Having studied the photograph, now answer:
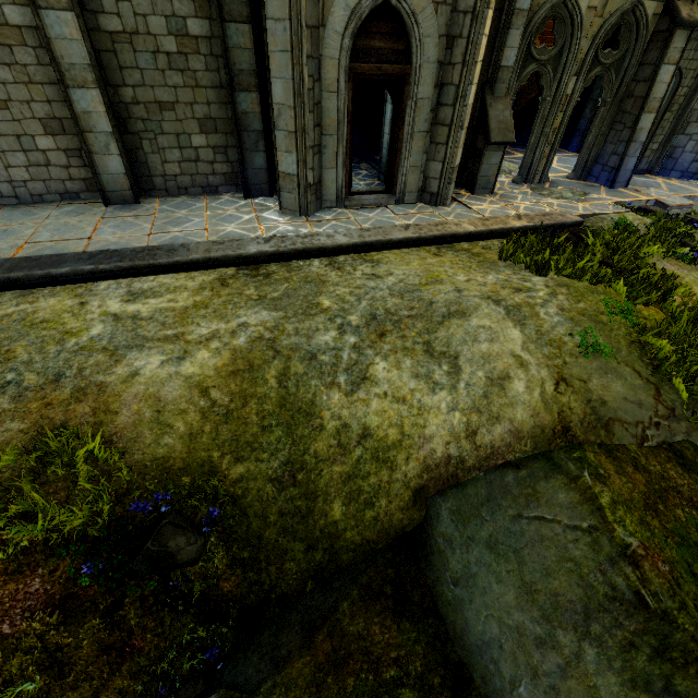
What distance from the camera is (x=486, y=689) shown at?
9.91 ft

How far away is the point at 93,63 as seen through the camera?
22.6 ft

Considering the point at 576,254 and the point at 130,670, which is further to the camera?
the point at 576,254

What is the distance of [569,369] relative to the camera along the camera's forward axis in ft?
14.8

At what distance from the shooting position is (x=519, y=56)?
8.65 m

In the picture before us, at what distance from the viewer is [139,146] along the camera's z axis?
326 inches

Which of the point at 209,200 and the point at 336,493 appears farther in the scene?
the point at 209,200

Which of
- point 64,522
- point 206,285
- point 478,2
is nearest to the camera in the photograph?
point 64,522

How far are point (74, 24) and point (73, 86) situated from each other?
39.9 inches

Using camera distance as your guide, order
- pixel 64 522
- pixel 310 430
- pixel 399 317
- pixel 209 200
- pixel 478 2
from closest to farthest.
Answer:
1. pixel 64 522
2. pixel 310 430
3. pixel 399 317
4. pixel 478 2
5. pixel 209 200

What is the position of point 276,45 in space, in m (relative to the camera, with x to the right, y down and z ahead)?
(-1.30, -5.46, 6.27)

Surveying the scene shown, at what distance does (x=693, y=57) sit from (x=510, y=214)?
8.32 metres

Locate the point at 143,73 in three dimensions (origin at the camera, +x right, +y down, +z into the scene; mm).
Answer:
(-4478, -5998, 7602)

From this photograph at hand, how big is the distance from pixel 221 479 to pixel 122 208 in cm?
729

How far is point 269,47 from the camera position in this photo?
250 inches

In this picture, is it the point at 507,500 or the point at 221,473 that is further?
the point at 221,473

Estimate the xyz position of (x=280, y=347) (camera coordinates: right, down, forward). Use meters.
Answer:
(-0.97, -0.02, 4.98)

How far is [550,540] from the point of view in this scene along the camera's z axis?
290 centimetres

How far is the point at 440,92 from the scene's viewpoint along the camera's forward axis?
7.81m

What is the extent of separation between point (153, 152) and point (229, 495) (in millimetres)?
8493

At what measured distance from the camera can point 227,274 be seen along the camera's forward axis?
635 cm

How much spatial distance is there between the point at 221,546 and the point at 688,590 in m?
4.14

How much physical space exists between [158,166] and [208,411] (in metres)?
7.38
